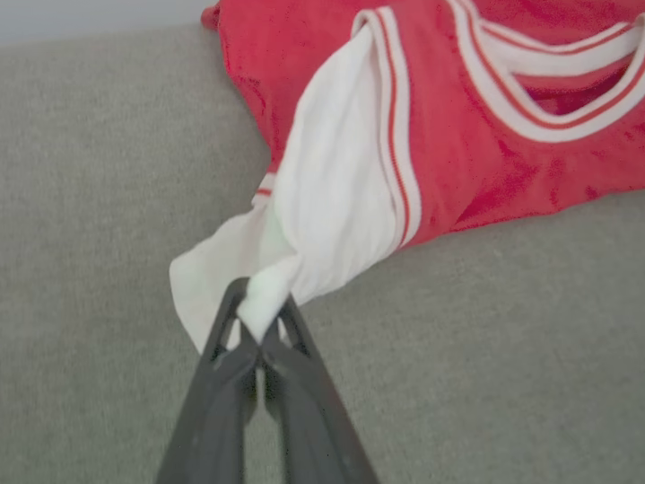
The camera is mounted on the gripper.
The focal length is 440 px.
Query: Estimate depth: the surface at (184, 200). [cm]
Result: around 24.1 centimeters
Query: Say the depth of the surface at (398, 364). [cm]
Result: around 21.8 centimeters
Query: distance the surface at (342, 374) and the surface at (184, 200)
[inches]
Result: around 4.9 inches
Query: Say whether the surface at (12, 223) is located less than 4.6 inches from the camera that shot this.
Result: nope
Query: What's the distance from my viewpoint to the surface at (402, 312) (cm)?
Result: around 23.2 centimeters
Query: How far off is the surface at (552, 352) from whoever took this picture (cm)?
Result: around 23.9 centimeters
